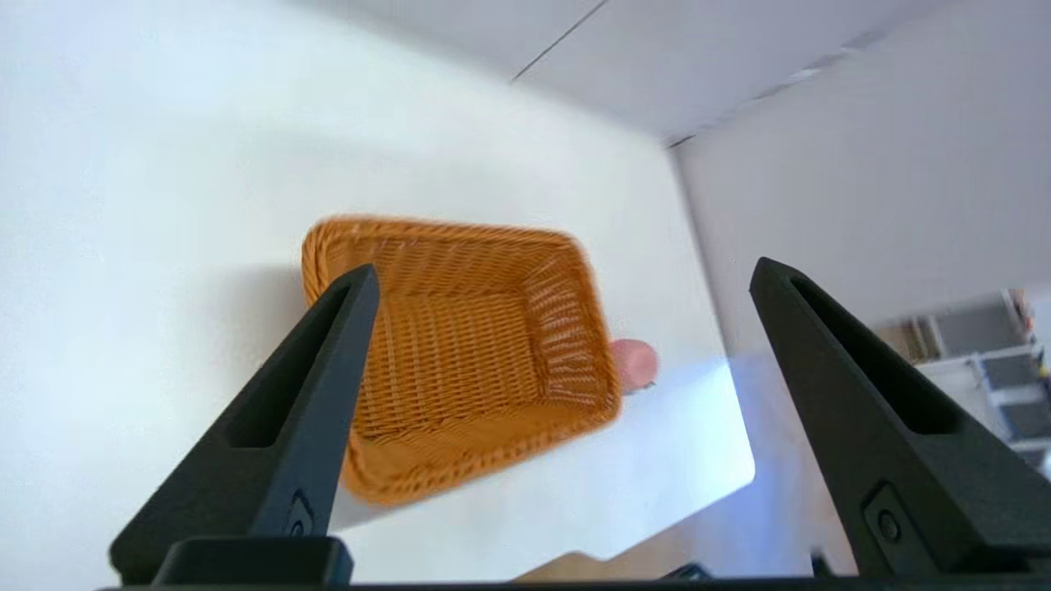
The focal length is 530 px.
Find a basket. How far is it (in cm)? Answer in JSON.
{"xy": [490, 378], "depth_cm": 52.0}
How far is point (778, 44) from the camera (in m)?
0.714
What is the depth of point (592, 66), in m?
0.692
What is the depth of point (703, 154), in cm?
91.8
